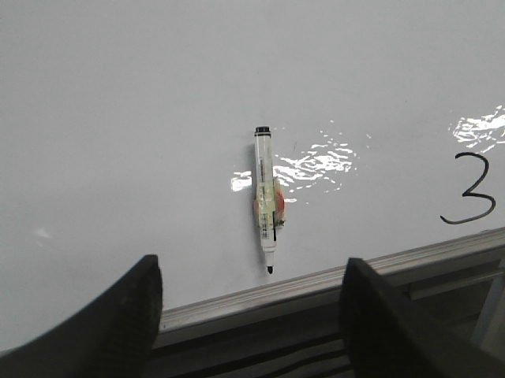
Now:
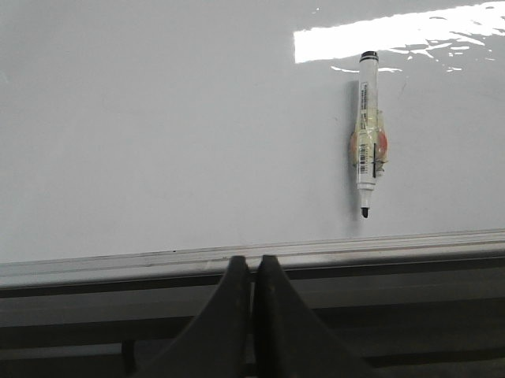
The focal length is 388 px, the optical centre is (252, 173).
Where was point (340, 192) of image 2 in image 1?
[249, 249]
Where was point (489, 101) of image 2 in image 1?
[364, 151]
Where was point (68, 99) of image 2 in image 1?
out of view
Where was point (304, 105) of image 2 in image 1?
[210, 172]
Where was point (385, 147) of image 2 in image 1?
[282, 208]
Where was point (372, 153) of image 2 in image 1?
[272, 220]
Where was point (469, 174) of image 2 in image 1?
[350, 218]
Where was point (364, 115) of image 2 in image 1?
[262, 187]
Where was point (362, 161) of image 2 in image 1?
[264, 228]
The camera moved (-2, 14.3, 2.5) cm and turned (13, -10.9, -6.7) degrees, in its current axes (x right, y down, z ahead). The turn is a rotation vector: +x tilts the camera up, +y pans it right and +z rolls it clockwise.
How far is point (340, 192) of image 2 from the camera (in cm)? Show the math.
In image 1: (249, 249)
Lens distortion: small
Corrected for the turn = (249, 249) rotated by (-13, 10.9, 6.7) degrees = (311, 352)
Shift in y = 352 - 192 = 160 px
Pixels from centre = 352 - 173 = 179 px
Depth = (focal length × move down - pixels from centre × move ahead) / shift = (388 × 14.3 - 179 × 2.5) / 160 = (5548.4 - 447.5) / 160 = 5100.9 / 160 = 31.9 cm
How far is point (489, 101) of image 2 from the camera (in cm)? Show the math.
In image 1: (364, 151)
Lens distortion: small
Corrected for the turn = (364, 151) rotated by (-13, 10.9, 6.7) degrees = (449, 261)
Shift in y = 261 - 101 = 160 px
Pixels from centre = 261 - 173 = 88 px
Depth = (focal length × move down - pixels from centre × move ahead) / shift = (388 × 14.3 - 88 × 2.5) / 160 = (5548.4 - 220) / 160 = 5328.4 / 160 = 33.3 cm
